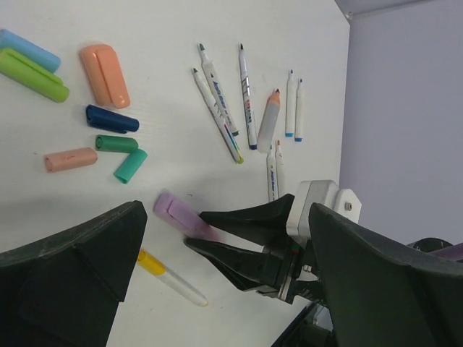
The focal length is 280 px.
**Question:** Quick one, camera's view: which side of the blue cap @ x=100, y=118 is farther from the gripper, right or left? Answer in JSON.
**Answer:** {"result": "left"}

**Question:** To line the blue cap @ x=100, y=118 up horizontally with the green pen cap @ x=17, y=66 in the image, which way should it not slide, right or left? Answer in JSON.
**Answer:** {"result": "right"}

